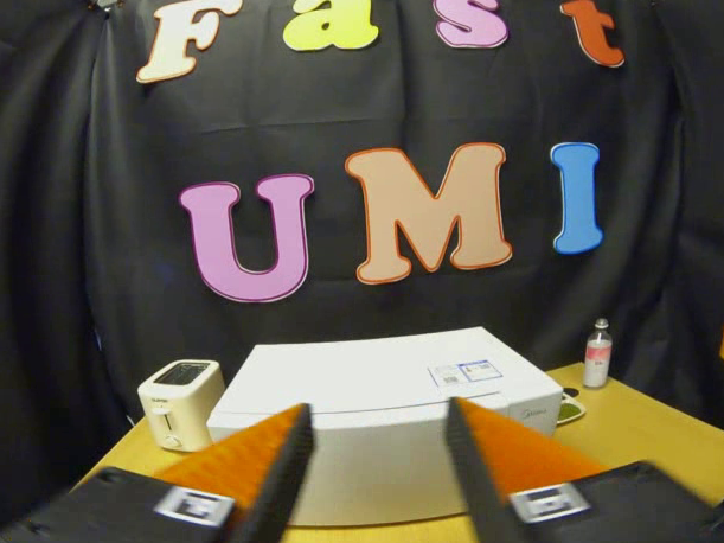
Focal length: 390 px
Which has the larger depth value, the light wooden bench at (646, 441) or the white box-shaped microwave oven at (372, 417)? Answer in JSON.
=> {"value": "light wooden bench"}
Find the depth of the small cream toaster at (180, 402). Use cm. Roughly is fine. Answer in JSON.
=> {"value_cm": 56}
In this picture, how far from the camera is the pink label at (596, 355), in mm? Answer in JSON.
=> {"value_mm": 672}
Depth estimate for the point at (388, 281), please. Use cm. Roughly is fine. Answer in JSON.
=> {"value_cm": 78}
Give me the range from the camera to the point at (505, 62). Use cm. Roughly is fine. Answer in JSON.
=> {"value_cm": 74}
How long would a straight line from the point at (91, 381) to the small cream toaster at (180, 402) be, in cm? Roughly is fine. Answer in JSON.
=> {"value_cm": 37}
